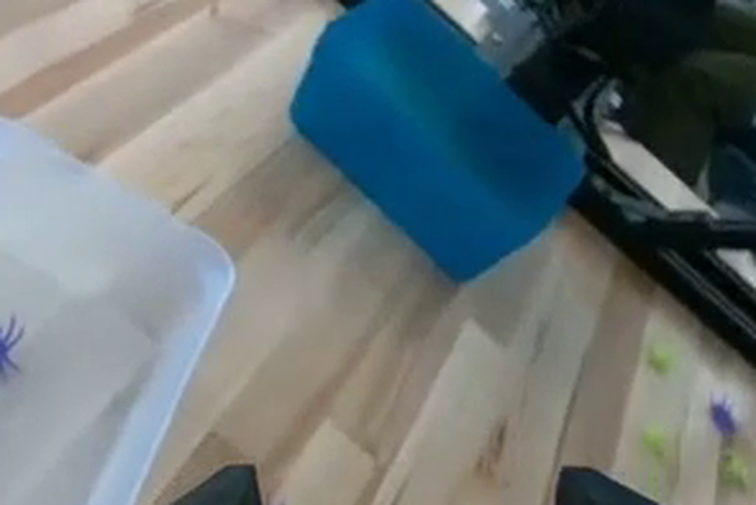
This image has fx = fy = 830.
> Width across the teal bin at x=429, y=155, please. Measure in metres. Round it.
0.18
